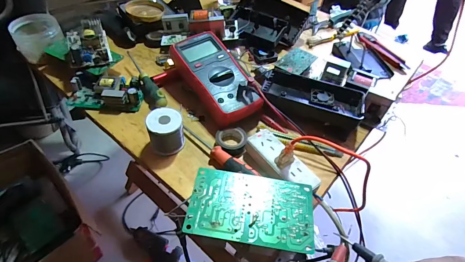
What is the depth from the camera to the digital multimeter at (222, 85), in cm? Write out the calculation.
Opposite edges: (187, 37), (246, 118)
True size parallel to the image plane ≈ 17.4 cm
Size in pixels = √((246 − 187)² + (118 − 37)²) = 100 px
Focal length ≈ 290 px
Depth = focal length × true size / size in pixels = 290 × 17.4 / 100 = 50.5 cm
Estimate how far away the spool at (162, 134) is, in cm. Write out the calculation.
Opposite edges: (164, 107), (164, 155)
True size parallel to the image plane ≈ 7.5 cm
Size in pixels = 155 − 107 = 48 px
Depth = focal length × true size / size in pixels = 290 × 7.5 / 48 = 45.3 cm
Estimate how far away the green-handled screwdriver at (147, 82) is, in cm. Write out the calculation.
Opposite edges: (127, 51), (160, 107)
True size parallel to the image plane ≈ 12.0 cm
Size in pixels = √((160 − 127)² + (107 − 51)²) = 65 px
Depth = focal length × true size / size in pixels = 290 × 12.0 / 65 = 53.5 cm
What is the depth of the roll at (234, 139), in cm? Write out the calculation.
Opposite edges: (215, 140), (247, 140)
True size parallel to the image plane ≈ 5.0 cm
Size in pixels = 247 − 215 = 32 px
Depth = focal length × true size / size in pixels = 290 × 5.0 / 32 = 45.3 cm
